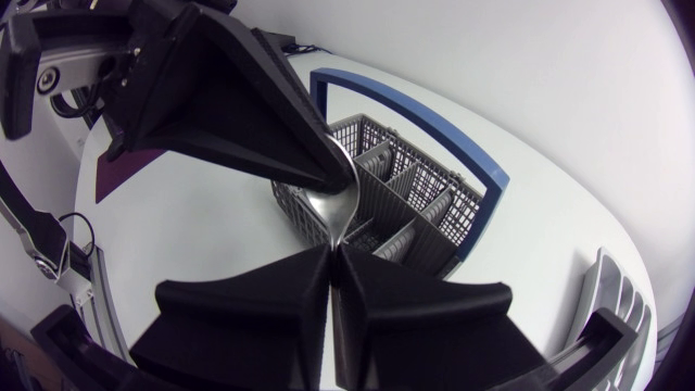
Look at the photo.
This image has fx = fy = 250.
Can you tell me which is farther away, the spot at [518, 146] or the spot at [328, 165]?

It's the spot at [518, 146].

Of the spot at [512, 47] and the spot at [149, 307], which sits deeper in the scene?

The spot at [512, 47].

Can you tell how far the spot at [377, 77] is from the camera, in cm?

About 68.0 centimeters.

distance from camera to the spot at [264, 20], in cm?

Approximately 101.1 centimeters.

Less than 4 centimeters from the camera: is that where the spot at [238, 85] is? (Y/N)

N.

What is the Euclidean distance between the spot at [238, 85] and the spot at [377, 77], in cm?

Approximately 68.4 centimeters.

Please estimate how far the spot at [264, 20] lies from the spot at [328, 165]. Give it in cm.

Close to 128.2 centimeters.

